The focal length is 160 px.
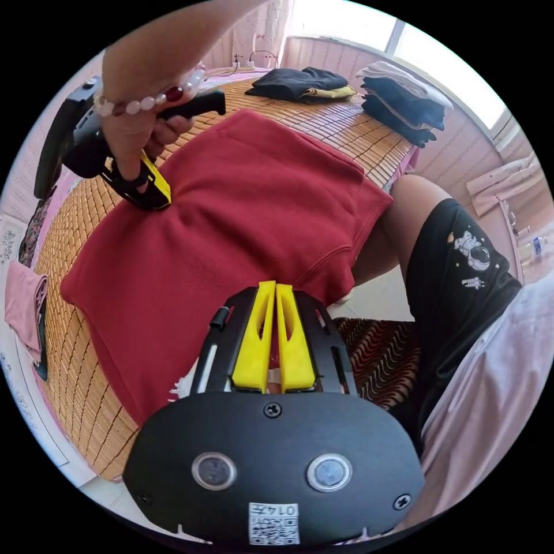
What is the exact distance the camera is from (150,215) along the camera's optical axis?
174mm

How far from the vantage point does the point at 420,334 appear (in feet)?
0.67

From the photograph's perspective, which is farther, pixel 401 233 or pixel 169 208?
pixel 401 233

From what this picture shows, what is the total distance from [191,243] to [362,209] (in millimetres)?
237

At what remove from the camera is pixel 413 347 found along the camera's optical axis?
212 mm

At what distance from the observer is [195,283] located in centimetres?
16.6

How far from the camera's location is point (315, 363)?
68 mm

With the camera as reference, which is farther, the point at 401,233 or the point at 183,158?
the point at 401,233

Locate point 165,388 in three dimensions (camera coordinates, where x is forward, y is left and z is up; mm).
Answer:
(140, 135, -125)

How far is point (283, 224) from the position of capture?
18.1 centimetres

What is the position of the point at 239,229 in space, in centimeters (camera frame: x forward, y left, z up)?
(17.4, 4.4, 5.9)

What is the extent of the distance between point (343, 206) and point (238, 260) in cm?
15.3

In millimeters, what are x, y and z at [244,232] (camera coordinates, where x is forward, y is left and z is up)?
(174, 39, 56)

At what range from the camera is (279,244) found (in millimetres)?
175

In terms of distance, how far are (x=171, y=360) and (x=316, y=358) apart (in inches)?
6.63

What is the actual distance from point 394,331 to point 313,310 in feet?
0.98

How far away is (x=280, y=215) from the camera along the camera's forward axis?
182mm

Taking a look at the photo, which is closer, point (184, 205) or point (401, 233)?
point (184, 205)

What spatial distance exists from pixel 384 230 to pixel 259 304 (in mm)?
362

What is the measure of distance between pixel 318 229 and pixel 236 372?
17.0 cm

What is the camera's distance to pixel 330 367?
0.07m
